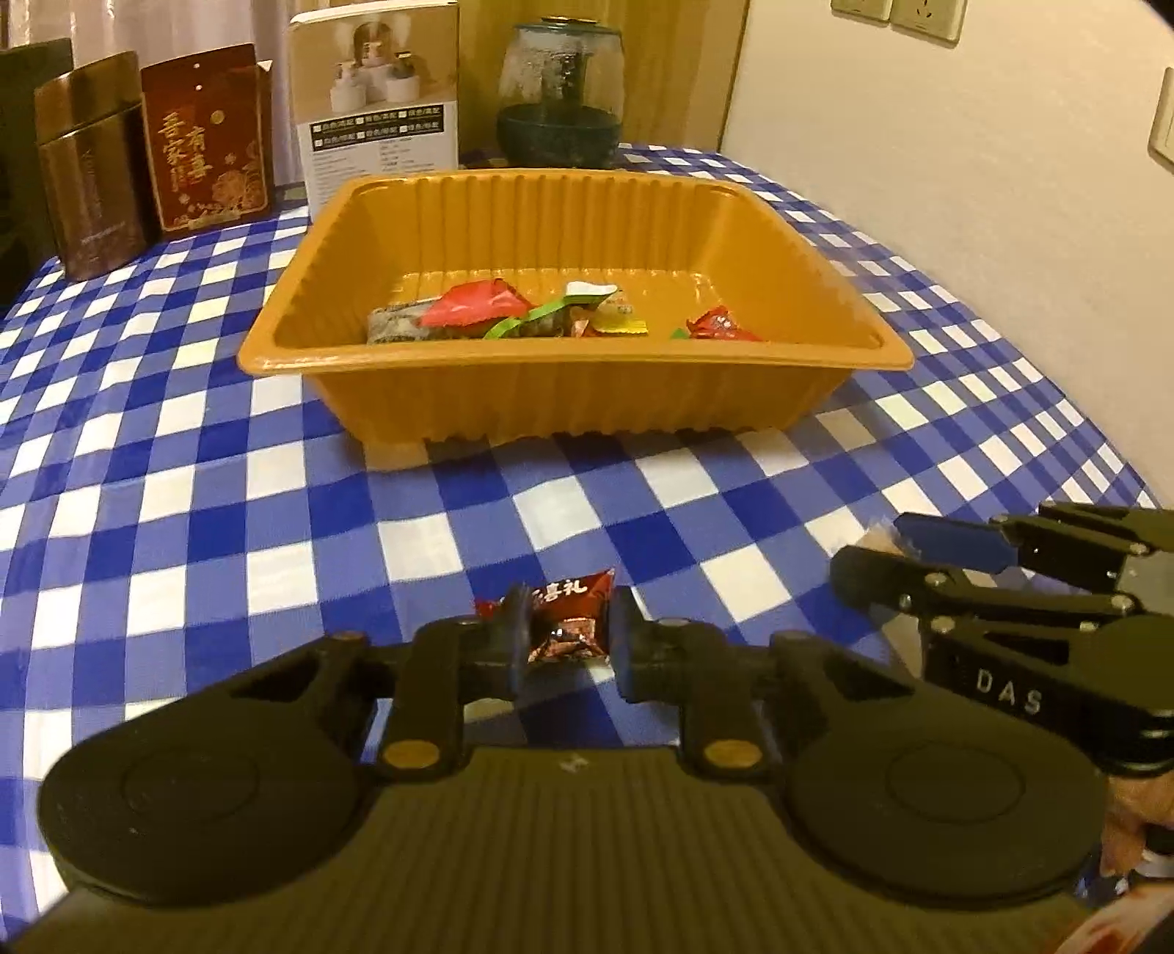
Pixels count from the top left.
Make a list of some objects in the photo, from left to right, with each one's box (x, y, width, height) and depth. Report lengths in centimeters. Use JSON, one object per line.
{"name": "blue checkered tablecloth", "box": [0, 148, 1153, 785], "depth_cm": 18.7}
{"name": "orange plastic basket", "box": [238, 170, 674, 275], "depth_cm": 31.9}
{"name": "white cardboard box", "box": [288, 0, 170, 217], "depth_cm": 33.7}
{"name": "red snack pouch", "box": [420, 278, 113, 58], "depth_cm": 24.5}
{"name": "red snack pouch", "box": [475, 569, 139, 94], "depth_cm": 15.4}
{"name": "red snack pouch", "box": [686, 305, 76, 37], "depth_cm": 28.8}

